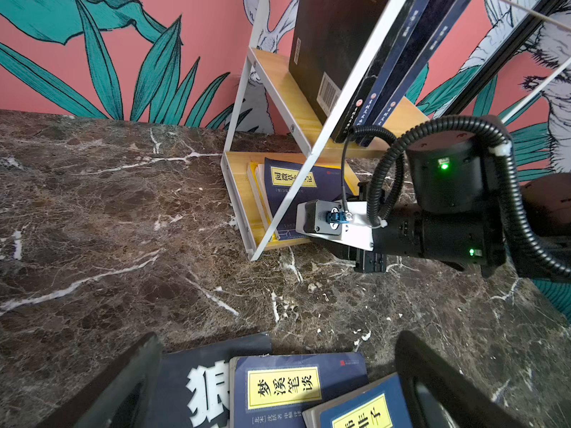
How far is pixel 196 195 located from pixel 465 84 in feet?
2.829

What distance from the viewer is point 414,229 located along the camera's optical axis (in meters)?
0.255

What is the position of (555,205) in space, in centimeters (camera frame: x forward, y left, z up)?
(19.7, -21.0, 0.7)

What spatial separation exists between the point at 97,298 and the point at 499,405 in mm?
584

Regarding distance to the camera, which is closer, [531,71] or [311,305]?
[311,305]

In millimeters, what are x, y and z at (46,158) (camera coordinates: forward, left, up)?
(344, 361, 79)

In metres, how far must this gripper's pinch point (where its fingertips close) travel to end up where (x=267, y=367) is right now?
0.210

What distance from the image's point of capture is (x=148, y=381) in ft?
0.283

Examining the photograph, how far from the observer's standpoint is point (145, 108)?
457 millimetres

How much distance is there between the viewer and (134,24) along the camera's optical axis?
359 mm

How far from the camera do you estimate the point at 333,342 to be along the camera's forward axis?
348mm

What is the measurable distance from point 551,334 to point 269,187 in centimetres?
66.2

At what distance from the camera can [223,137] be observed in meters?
0.522

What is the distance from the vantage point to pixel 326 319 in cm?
36.4

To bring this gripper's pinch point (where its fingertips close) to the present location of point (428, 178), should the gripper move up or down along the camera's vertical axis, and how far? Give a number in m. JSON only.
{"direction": "up", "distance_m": 0.077}

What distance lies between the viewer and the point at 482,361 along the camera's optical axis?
425 millimetres

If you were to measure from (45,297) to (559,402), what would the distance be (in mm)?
772

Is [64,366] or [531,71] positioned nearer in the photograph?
[64,366]

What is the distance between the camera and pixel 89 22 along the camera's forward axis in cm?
33.7

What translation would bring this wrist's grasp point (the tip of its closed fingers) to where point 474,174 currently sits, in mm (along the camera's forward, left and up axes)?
(102, -156, 78)

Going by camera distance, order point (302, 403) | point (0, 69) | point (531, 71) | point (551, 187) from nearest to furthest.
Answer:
point (551, 187) < point (302, 403) < point (0, 69) < point (531, 71)

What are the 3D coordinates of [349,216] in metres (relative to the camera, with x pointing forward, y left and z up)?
(0.233, -0.060, -0.002)

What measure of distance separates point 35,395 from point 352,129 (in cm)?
37.5

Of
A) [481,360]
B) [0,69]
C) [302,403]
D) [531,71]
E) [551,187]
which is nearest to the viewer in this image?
[551,187]

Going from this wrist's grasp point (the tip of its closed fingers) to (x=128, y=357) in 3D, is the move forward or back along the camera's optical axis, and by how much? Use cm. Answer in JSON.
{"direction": "back", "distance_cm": 1.9}

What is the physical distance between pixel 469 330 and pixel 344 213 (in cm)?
40.9

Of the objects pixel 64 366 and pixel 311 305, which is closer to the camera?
pixel 64 366
